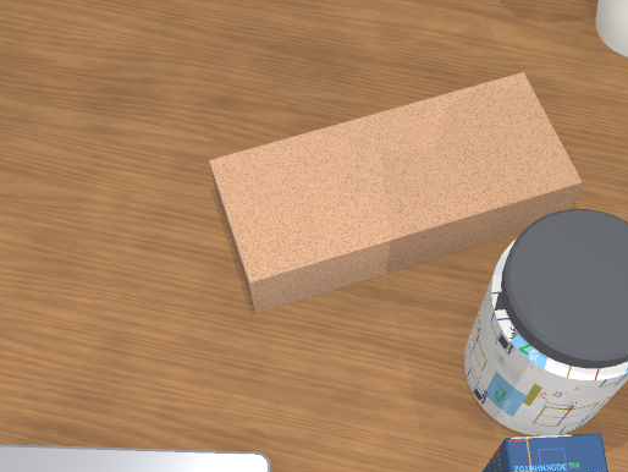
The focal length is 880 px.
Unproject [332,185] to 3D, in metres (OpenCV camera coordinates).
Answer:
(0.012, -0.031, 0.535)

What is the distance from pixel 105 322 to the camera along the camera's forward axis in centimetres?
54.6

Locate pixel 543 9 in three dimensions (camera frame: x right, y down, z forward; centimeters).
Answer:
(17.0, -16.8, 65.9)

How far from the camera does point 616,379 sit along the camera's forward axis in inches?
16.50

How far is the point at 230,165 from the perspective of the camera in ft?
1.781

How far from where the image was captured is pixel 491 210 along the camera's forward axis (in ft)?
1.730

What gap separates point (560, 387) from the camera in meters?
0.426

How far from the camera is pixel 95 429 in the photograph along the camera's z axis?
51.3 cm

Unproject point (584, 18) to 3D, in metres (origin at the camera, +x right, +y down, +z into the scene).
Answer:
(0.200, -0.160, 0.654)

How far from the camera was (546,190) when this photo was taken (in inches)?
20.90

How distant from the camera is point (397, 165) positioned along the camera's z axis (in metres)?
0.541

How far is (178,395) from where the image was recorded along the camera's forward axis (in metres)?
0.522

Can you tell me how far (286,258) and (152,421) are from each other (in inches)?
4.92
